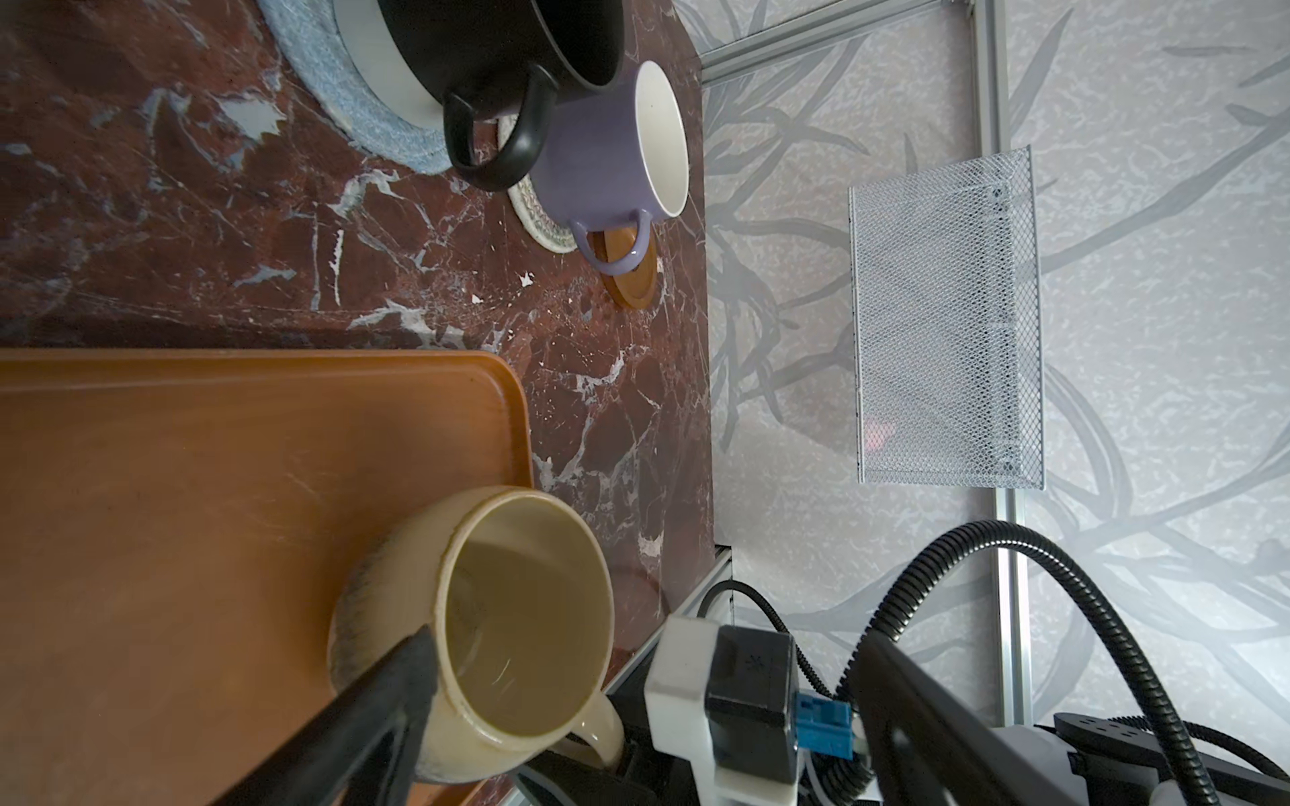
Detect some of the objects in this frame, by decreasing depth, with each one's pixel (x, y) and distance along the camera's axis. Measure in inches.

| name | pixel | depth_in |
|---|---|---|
| white metal mesh basket | [945, 266] | 23.0 |
| brown wooden coaster | [635, 289] | 17.5 |
| white patterned coaster | [556, 238] | 13.2 |
| purple mug | [617, 158] | 10.9 |
| blue-gray round coaster | [306, 31] | 7.3 |
| black mug | [480, 59] | 7.1 |
| orange tray | [181, 536] | 5.9 |

